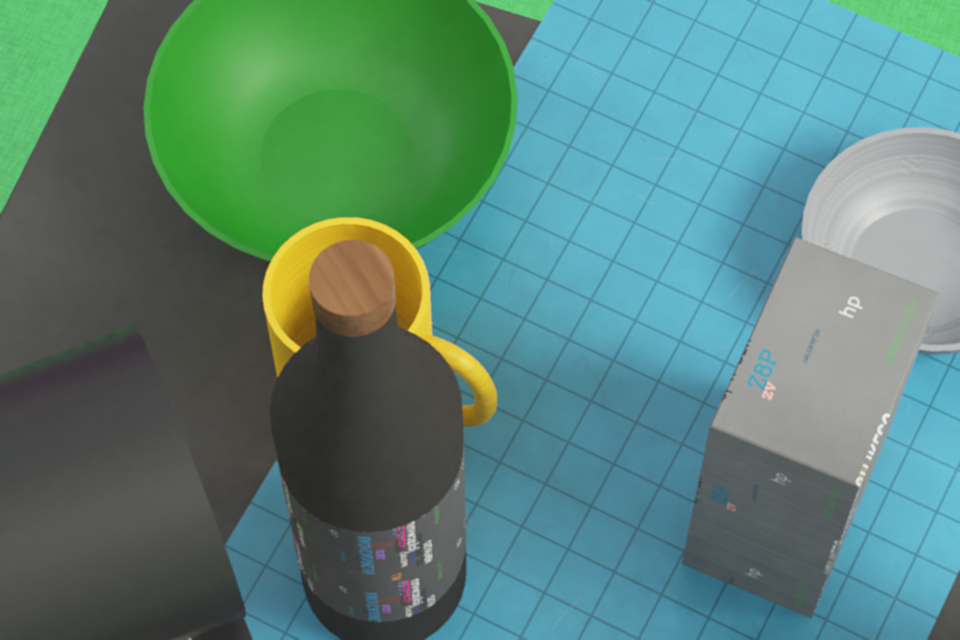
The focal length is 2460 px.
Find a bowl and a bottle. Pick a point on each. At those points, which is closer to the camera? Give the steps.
Bowl: pixel (329, 115), depth: about 123.7 cm
Bottle: pixel (371, 458), depth: about 93.8 cm
Depths: 93.8 < 123.7
Answer: bottle
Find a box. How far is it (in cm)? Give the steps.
Position in the image: (804, 424)
Edges: (724, 393), (878, 457)
Apparent size = sqrt((878 - 724)^2 + (457 - 393)^2) = 167 px
True size: about 6.8 cm
Distance from the camera = focal length * true size / apparent size = 2460 * 6.8 / 167 = 100.2 cm
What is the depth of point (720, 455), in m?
1.012
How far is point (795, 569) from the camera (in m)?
1.082
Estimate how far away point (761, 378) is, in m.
1.000
